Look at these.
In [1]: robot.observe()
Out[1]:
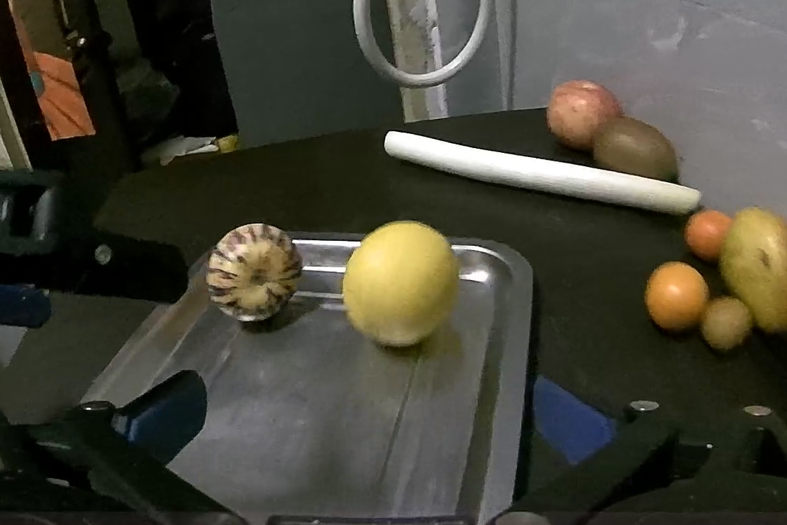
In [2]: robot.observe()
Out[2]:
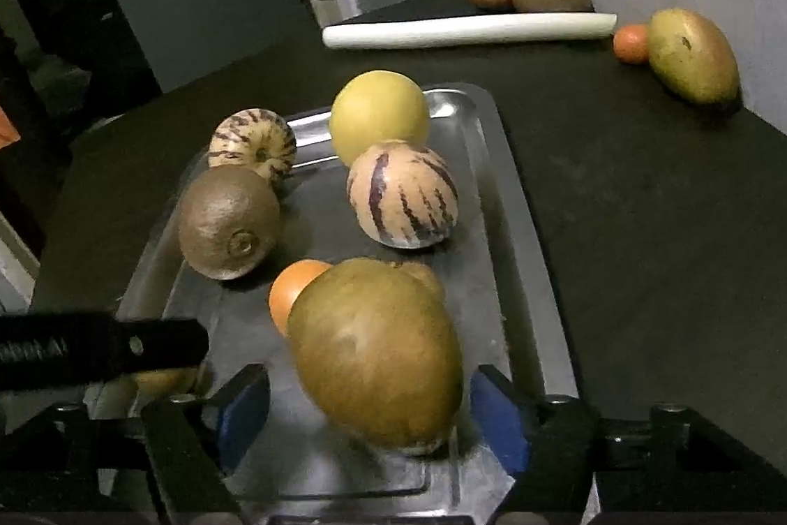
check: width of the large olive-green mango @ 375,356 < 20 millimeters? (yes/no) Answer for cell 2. No.
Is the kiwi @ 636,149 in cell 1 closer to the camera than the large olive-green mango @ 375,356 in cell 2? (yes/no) No.
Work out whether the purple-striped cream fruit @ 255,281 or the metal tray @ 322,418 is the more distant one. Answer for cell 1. The purple-striped cream fruit.
